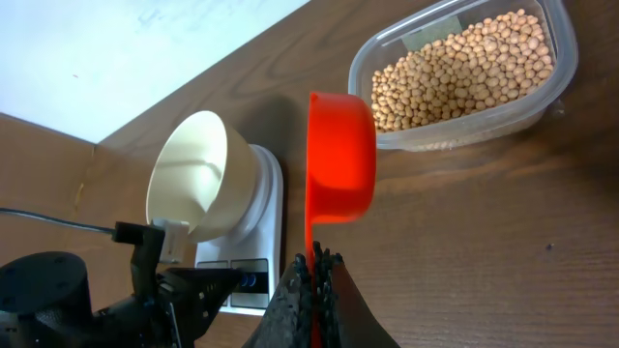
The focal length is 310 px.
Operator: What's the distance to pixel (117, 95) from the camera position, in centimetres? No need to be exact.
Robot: Around 75 centimetres
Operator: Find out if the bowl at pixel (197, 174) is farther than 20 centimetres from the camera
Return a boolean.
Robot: True
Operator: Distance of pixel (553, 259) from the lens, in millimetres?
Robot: Around 218 millimetres
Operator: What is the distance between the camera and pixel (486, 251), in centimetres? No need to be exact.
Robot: Around 25 centimetres
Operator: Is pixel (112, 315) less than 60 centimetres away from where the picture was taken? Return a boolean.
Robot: True
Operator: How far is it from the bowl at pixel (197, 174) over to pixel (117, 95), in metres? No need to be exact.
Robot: Around 0.46 metres
